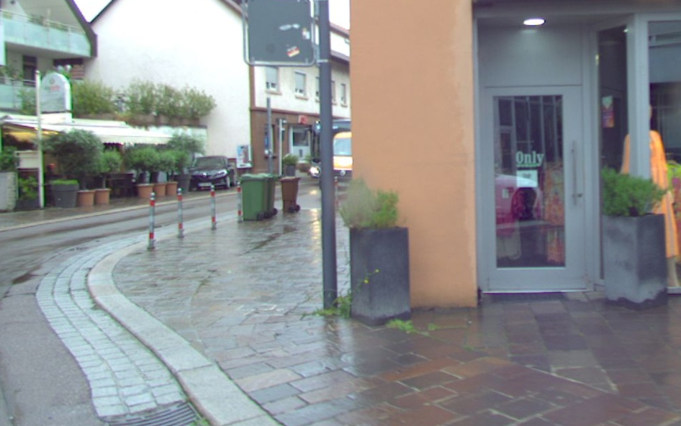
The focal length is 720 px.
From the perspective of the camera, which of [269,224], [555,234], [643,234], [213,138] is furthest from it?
[213,138]

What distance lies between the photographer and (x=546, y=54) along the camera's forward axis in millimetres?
6966

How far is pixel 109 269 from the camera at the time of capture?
35.4 feet

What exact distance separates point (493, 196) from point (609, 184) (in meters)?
1.25

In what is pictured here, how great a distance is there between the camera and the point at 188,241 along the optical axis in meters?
14.3

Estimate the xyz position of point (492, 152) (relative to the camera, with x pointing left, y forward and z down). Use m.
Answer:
(-1.54, 7.06, -0.58)

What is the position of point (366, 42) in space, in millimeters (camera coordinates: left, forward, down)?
(-240, 6525, -1527)

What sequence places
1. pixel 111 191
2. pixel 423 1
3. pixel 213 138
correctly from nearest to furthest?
pixel 423 1
pixel 111 191
pixel 213 138

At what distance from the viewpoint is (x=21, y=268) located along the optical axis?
11.5 metres

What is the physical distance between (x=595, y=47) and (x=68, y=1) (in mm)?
32822

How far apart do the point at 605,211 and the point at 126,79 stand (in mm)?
33367

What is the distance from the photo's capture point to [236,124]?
34545 millimetres

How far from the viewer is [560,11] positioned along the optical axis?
6.36 m

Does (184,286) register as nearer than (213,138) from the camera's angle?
Yes

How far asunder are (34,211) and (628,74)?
65.7ft

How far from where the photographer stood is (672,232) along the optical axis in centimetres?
609

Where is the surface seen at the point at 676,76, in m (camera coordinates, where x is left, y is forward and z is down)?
(-3.07, 6.20, -1.20)

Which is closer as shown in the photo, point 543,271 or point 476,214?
point 476,214

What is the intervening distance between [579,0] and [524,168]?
1696 millimetres

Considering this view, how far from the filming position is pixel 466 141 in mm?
6469

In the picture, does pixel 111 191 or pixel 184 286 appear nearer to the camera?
pixel 184 286

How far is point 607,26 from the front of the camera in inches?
261

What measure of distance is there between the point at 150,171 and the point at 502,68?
2121 centimetres
